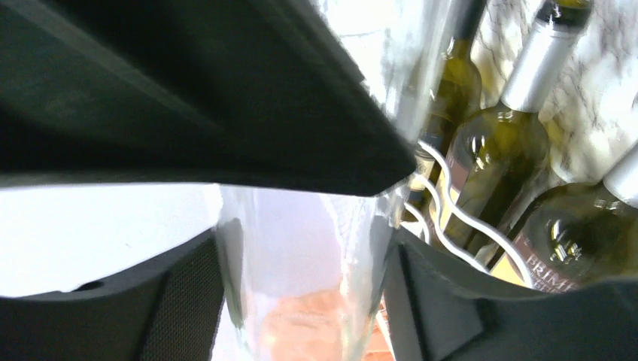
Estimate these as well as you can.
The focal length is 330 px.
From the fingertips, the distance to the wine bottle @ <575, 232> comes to 167 mm.
